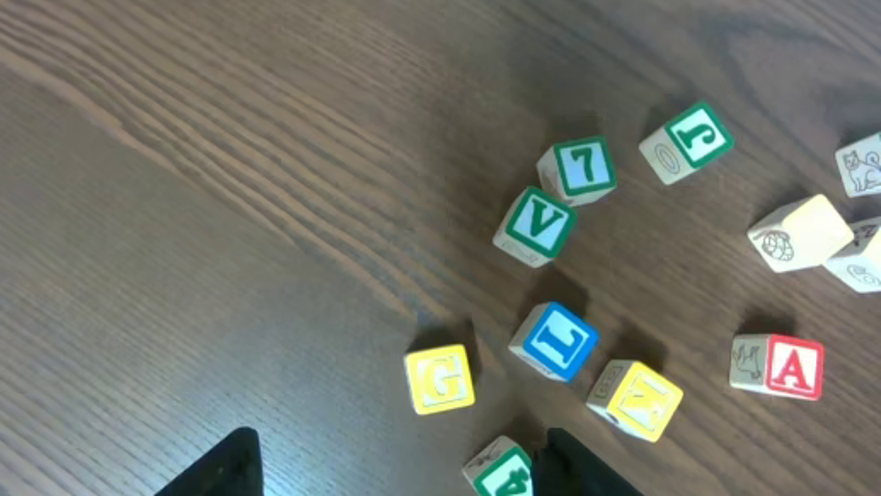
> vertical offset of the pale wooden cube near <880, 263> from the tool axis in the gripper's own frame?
5.6 cm down
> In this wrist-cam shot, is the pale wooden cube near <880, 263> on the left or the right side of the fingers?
right
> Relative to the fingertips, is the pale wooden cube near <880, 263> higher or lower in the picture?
higher
